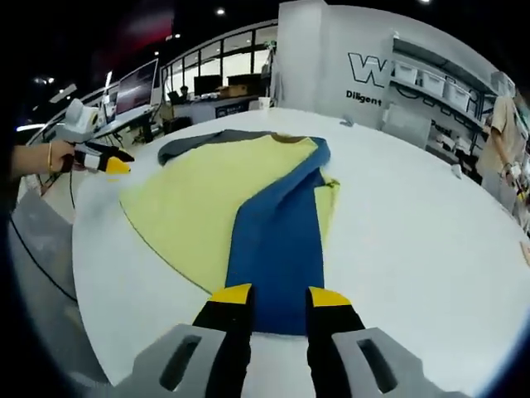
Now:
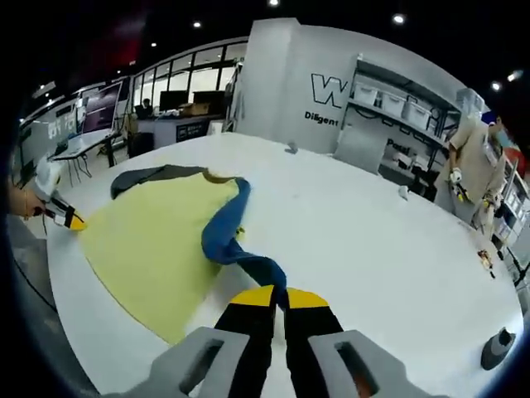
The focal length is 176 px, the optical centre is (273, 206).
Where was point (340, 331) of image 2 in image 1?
on the gripper
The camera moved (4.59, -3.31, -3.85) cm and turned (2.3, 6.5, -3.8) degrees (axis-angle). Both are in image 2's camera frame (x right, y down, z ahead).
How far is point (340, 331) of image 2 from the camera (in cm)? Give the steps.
Match in image 1: it moves with the camera, so can't triangulate
Estimated depth ≈ 5.7 cm
